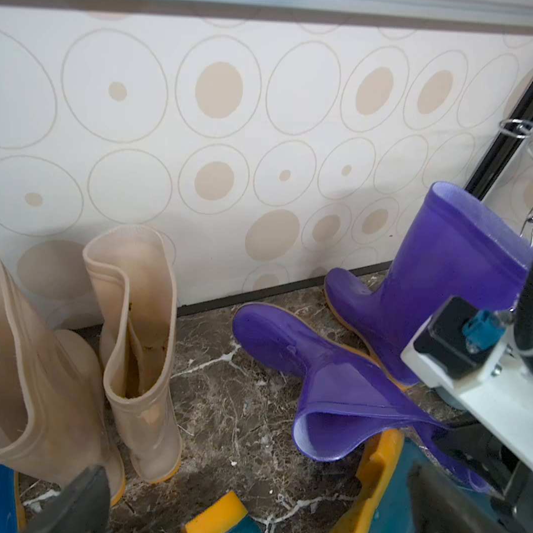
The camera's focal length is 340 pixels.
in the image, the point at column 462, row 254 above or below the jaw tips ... Above.
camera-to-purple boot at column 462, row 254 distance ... 38 cm.
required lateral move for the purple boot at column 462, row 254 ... Right.
